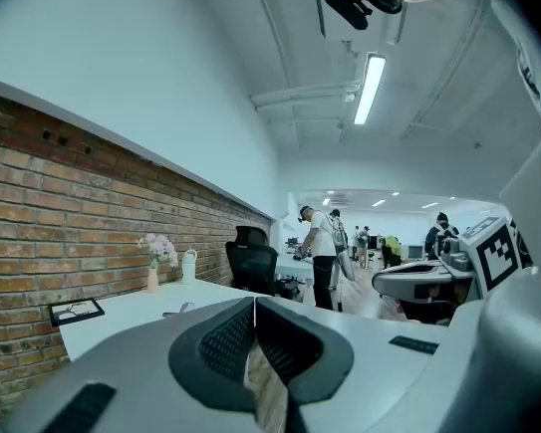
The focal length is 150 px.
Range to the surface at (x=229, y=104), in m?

The surface at (x=229, y=104) sits about 1.162 m away.

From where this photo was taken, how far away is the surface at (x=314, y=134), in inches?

116.7 in or so.

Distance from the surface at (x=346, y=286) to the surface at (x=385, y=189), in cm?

Looks like 226.1 cm.

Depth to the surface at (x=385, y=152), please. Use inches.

Roughly 110.6 in.

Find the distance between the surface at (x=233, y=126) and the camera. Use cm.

124.8 cm, roughly.

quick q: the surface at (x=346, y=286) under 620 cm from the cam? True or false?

true

